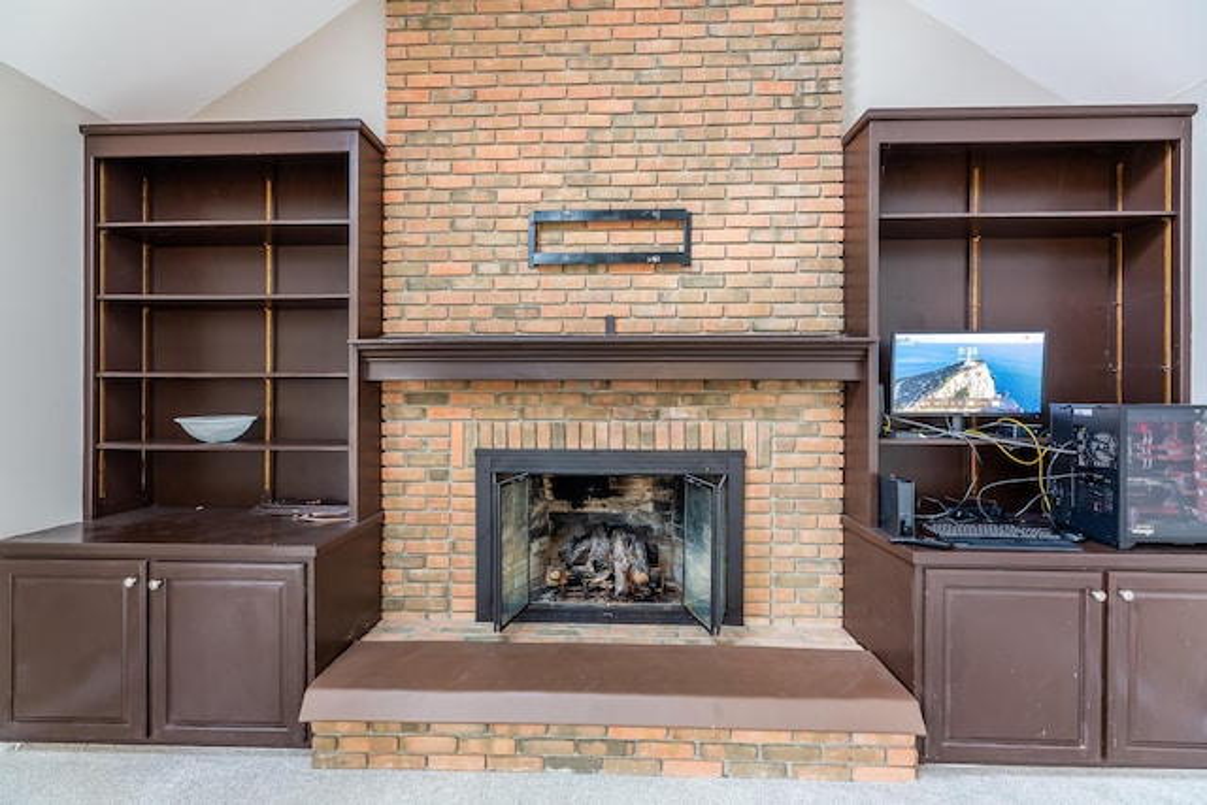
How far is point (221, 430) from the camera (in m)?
2.385
